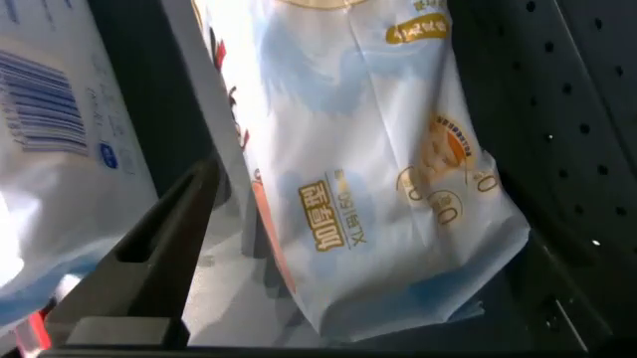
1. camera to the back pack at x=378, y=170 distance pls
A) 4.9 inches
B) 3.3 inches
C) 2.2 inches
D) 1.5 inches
B
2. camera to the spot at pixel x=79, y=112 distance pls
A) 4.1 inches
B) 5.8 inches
A
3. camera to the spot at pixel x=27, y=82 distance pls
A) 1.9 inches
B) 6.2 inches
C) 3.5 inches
C
